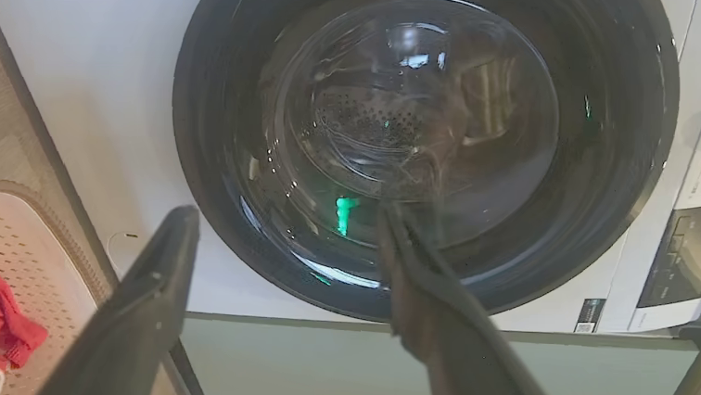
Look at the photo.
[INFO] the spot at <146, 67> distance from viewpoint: 47.8 centimeters.
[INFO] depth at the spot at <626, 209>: 45.8 centimeters.
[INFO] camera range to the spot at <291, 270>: 57.2 centimeters.
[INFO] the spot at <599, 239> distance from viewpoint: 48.4 centimeters.
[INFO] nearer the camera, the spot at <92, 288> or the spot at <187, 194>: The spot at <92, 288>.
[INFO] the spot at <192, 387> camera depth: 96.8 centimeters.
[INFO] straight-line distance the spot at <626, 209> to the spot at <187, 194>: 48.4 centimeters.
